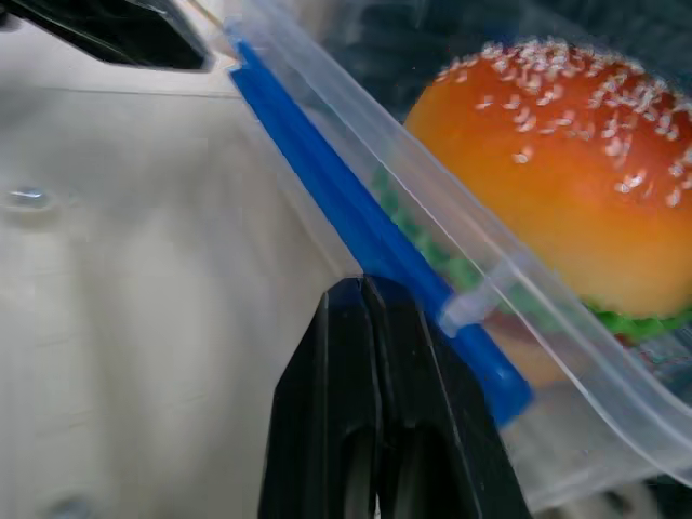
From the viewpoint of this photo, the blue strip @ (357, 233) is 105 millimetres away.
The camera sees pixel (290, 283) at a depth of 197 millimetres.
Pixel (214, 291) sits 183 millimetres from the camera.
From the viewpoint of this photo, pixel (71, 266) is 173 millimetres away.
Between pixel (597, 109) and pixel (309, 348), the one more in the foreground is pixel (309, 348).
